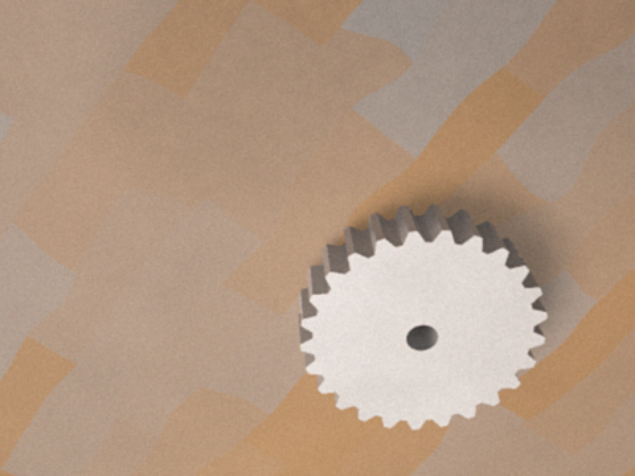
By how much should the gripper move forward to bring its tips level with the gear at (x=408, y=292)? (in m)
The remaining forward travel before the fingers are even with the gear at (x=408, y=292) is 0.033 m.
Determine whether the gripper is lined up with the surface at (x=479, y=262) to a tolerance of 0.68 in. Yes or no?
no
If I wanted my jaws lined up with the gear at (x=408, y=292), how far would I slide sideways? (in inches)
To line the gripper up with the gear at (x=408, y=292), it needs to move 0.6 in to the right.
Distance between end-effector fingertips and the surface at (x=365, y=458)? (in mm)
The gap between the jaw tips and the surface at (x=365, y=458) is about 83 mm.
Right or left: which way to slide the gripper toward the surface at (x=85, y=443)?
To line up with the surface at (x=85, y=443), the gripper must shift left.
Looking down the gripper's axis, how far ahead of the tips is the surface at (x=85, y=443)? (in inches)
The approach-axis offset between the TCP and the surface at (x=85, y=443) is 1.8 in.
